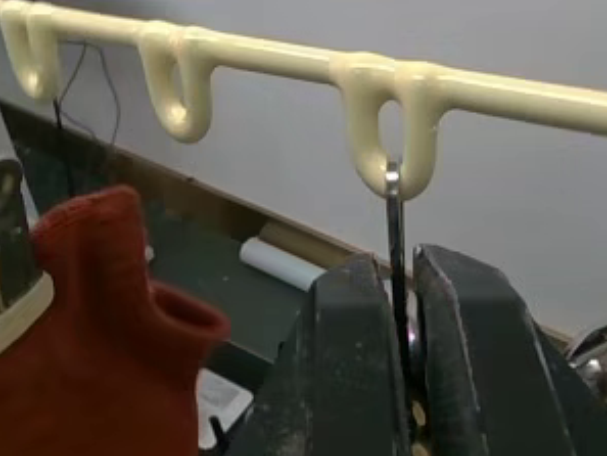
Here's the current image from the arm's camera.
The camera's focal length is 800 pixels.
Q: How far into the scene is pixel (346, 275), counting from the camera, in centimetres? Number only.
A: 9.1
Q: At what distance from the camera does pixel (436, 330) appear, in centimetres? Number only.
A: 8.3
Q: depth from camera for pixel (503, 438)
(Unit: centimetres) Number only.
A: 6.5
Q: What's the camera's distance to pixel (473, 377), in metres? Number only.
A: 0.071
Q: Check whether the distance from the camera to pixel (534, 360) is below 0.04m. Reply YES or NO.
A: NO.
